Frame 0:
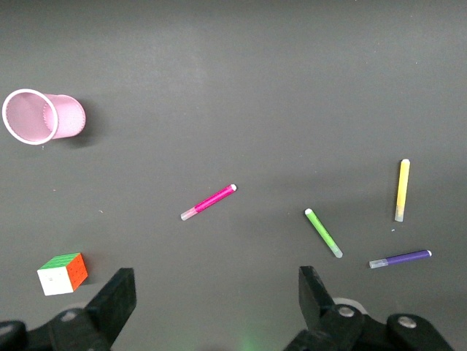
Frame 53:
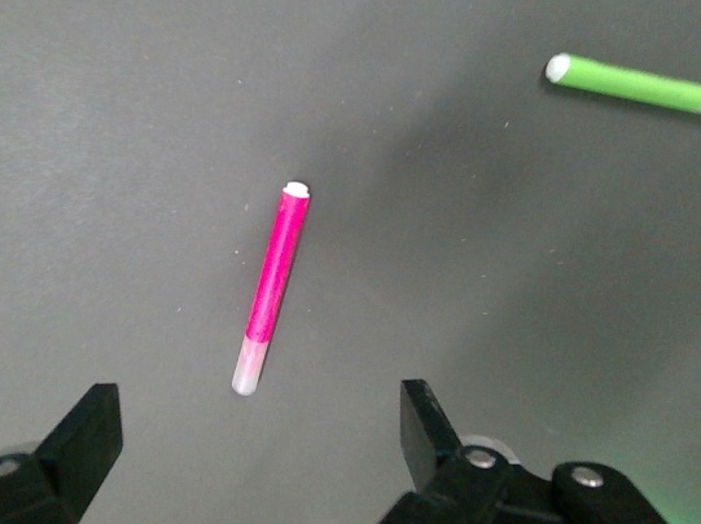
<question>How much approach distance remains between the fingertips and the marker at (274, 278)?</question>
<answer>The marker at (274, 278): 0.127 metres.</answer>
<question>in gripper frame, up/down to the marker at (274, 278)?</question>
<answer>0.021 metres up in the wrist view.</answer>
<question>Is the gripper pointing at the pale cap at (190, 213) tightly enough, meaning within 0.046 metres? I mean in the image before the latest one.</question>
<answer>nope</answer>
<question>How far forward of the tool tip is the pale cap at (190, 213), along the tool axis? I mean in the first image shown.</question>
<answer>Around 0.432 metres to go.</answer>
